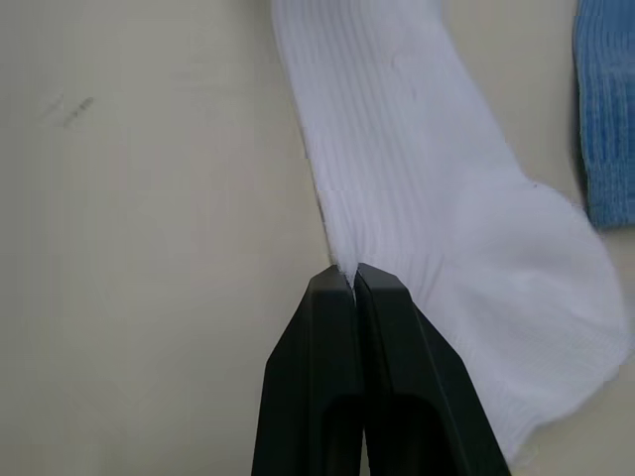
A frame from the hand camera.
How far is the spot at pixel column 248, row 258 from me, looking through this camera?

roughly 10.8 centimetres

From where this photo was taken, how far away is the spot at pixel column 289, row 17?

roughly 13.3 centimetres

Tell me how far into the scene the spot at pixel column 328, row 229 sits, measured from the camera.

roughly 10.8 centimetres

How far is the spot at pixel column 190, row 113 from where the picture was taken?

roughly 12.5 centimetres

Quick one: depth of the spot at pixel column 213, row 295?

roughly 10.4 centimetres

What is the Euclidean distance between the spot at pixel column 248, row 258 and the spot at pixel column 289, row 17?

roughly 8.6 centimetres

